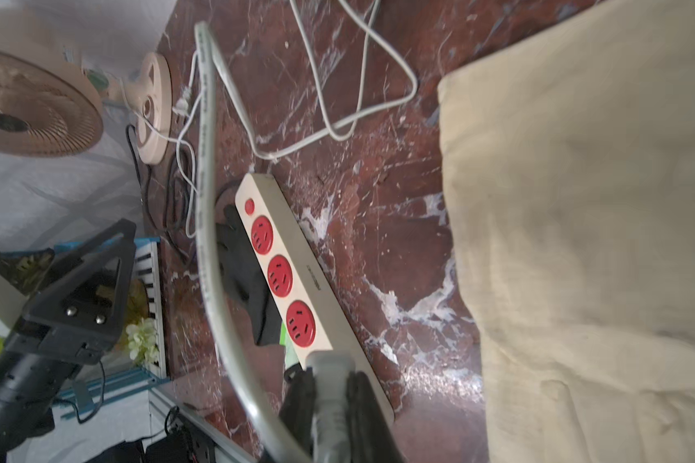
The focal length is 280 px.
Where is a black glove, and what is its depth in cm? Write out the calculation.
Location: (245, 284)
Opposite edges: (221, 223), (269, 343)
Size in the image = sqrt((269 - 221)^2 + (343 - 223)^2) = 129 px
Real size: about 16.0 cm
Distance from the camera = focal length * real size / size in the image = 280 * 16.0 / 129 = 34.7 cm
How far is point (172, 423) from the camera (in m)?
0.55
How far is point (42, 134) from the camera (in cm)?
48.7
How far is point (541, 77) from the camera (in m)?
0.14
